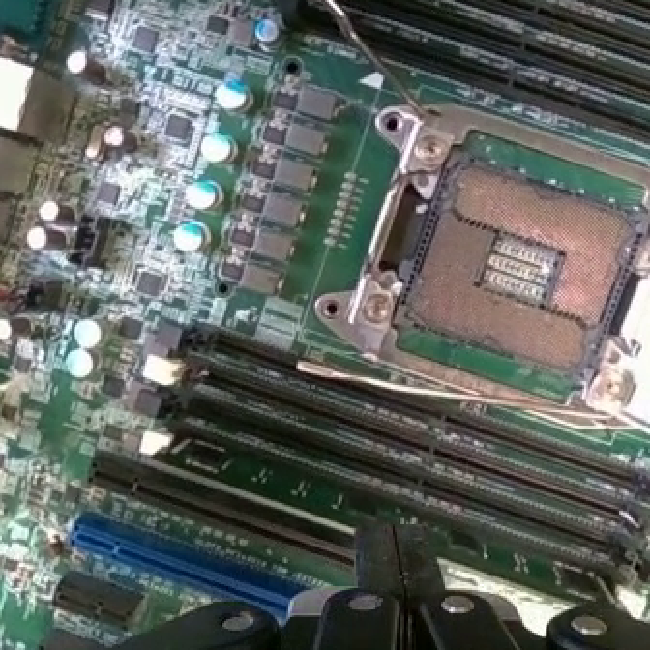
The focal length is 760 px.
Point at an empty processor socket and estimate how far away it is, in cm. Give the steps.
Position in the image: (521, 265)
Edges: (423, 239), (619, 297)
Apparent size = √((619 - 423)² + (297 - 239)²) = 204 px
True size ≈ 5.8 cm
Distance = focal length · true size / apparent size = 760 · 5.8 / 204 = 21.6 cm
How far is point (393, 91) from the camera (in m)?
0.214
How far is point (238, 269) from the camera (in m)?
0.222
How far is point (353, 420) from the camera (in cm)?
22.0
